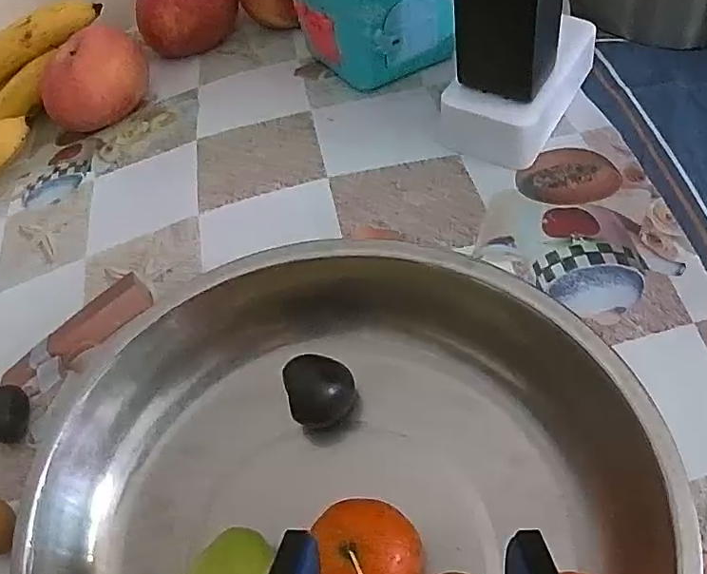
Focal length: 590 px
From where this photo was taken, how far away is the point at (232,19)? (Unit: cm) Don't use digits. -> thirty-eight centimetres
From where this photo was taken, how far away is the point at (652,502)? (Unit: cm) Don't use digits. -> sixteen centimetres
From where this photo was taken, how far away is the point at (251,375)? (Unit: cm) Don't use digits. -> twenty-three centimetres
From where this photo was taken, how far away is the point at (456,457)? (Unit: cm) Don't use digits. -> twenty centimetres
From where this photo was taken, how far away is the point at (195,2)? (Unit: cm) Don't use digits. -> thirty-five centimetres
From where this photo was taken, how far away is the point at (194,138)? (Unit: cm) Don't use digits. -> thirty-three centimetres
